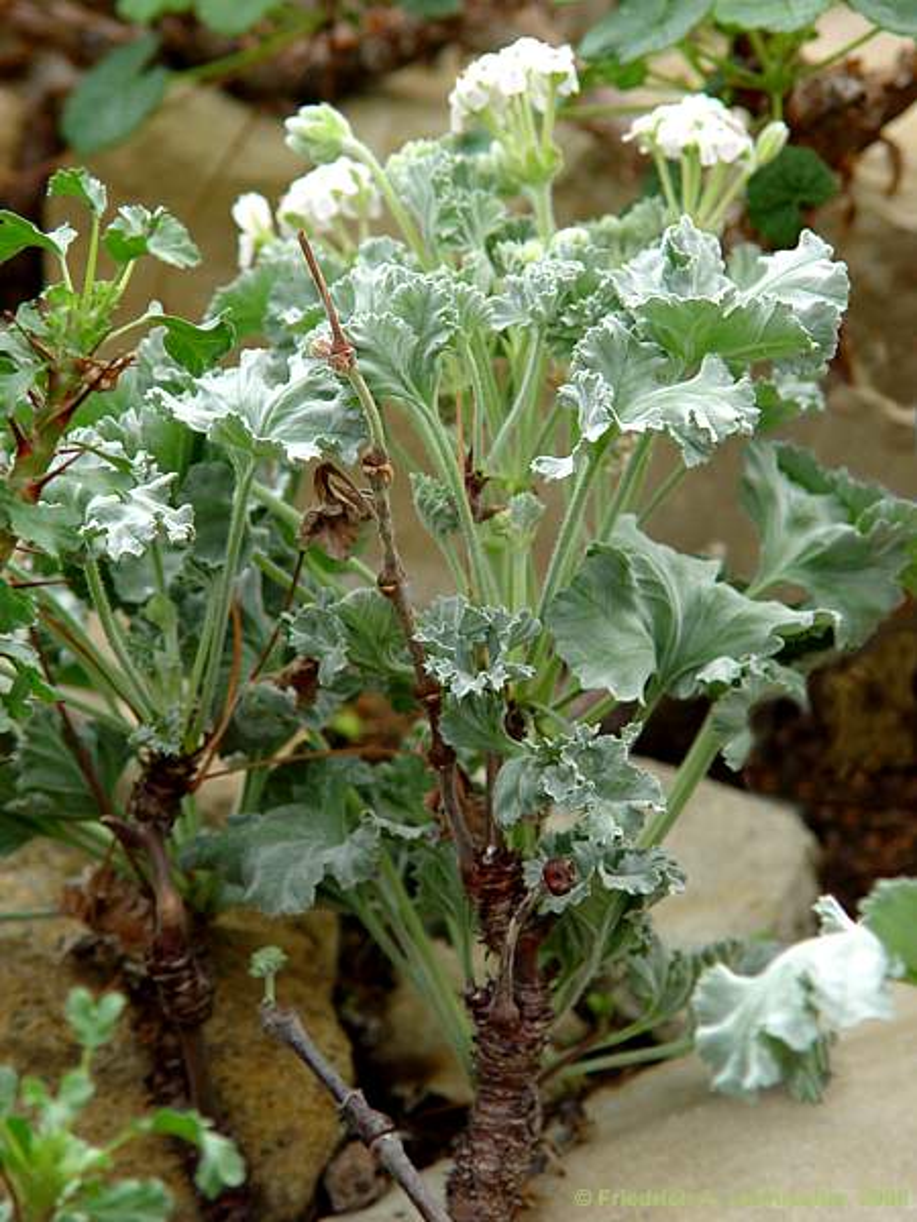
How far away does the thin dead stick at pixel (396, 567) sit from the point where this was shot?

66.4 cm

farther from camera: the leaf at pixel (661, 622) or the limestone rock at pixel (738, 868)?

The limestone rock

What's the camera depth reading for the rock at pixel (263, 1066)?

76.6 cm

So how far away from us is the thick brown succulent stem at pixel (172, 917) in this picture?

71.5 cm

